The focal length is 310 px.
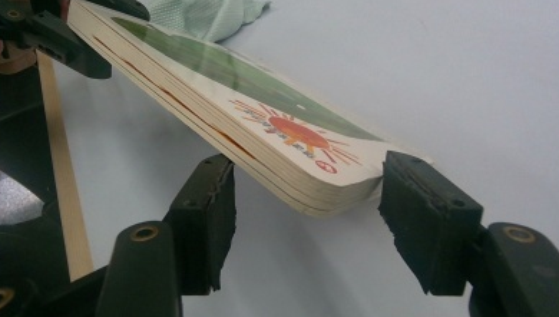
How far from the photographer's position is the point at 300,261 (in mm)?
164

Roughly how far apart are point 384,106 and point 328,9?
0.144m

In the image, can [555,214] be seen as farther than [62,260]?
No

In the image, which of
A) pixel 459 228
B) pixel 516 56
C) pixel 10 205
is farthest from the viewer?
pixel 10 205

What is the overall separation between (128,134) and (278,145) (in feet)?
0.657

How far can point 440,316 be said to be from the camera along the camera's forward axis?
13.9 centimetres

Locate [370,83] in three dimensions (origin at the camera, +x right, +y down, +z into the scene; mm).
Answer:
(69, -56, 234)

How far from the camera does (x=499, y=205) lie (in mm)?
163

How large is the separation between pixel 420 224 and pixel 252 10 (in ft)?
1.016

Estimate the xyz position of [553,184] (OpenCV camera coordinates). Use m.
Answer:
(0.148, 0.014, 0.165)

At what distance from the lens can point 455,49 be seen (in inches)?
9.49

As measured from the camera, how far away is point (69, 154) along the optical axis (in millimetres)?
249

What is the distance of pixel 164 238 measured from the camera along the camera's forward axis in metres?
0.064

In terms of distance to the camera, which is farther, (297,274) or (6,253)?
(6,253)

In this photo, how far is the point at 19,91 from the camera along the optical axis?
362 millimetres

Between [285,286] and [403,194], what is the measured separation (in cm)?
9.9

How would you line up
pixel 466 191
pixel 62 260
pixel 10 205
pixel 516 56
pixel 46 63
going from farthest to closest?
pixel 10 205
pixel 46 63
pixel 62 260
pixel 516 56
pixel 466 191

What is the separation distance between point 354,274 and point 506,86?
0.169 metres

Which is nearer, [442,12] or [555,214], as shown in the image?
[555,214]

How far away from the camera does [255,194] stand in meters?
0.193

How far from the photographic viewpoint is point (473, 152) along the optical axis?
18.5 cm

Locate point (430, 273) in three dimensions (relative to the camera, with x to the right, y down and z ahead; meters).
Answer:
(0.035, 0.026, 0.071)

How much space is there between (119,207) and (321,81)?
0.172 metres
